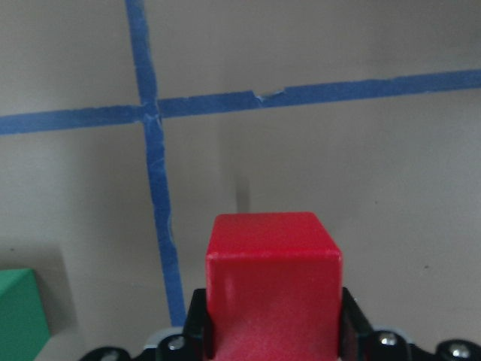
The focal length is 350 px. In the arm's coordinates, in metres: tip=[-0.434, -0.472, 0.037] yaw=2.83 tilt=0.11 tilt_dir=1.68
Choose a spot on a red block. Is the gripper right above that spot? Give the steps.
Red block: pixel (274, 263)
Where the gripper would land: (269, 306)
Error right in the picture ≈ 0.000 m
Error up in the picture ≈ 0.033 m
Picture right, in the arm's axes = (cos(yaw), sin(yaw)) = (cos(2.83), sin(2.83)) = (-0.952, 0.307)
Picture up, in the arm's axes = (-sin(yaw), cos(yaw)) = (-0.307, -0.952)
Move = error right * picture right + error up * picture up = 0.000 * (-0.952, 0.307) + 0.033 * (-0.307, -0.952) = (-0.010, -0.031) m
Target = tip + move = (-0.434, -0.472) + (-0.010, -0.031) = (-0.444, -0.503) m
Distance to move = sqrt((-0.010)^2 + (-0.031)^2) = 0.033 m
Lined up (within 0.02 m)? 0.033 >= 0.02, so no
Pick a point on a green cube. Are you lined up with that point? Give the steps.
Green cube: pixel (24, 329)
Where the gripper would land: (269, 306)
Error right in the picture ≈ -0.131 m
Error up in the picture ≈ -0.025 m
Picture right, in the arm's axes = (cos(yaw), sin(yaw)) = (cos(2.83), sin(2.83)) = (-0.952, 0.307)
Picture up, in the arm's axes = (-sin(yaw), cos(yaw)) = (-0.307, -0.952)
Move = error right * picture right + error up * picture up = -0.131 * (-0.952, 0.307) + (-0.025) * (-0.307, -0.952) = (0.132, -0.016) m
Target = tip + move = (-0.434, -0.472) + (0.132, -0.016) = (-0.302, -0.488) m
Distance to move = sqrt(0.132^2 + (-0.016)^2) = 0.133 m
Lined up (within 0.02 m)? 0.133 >= 0.02, so no
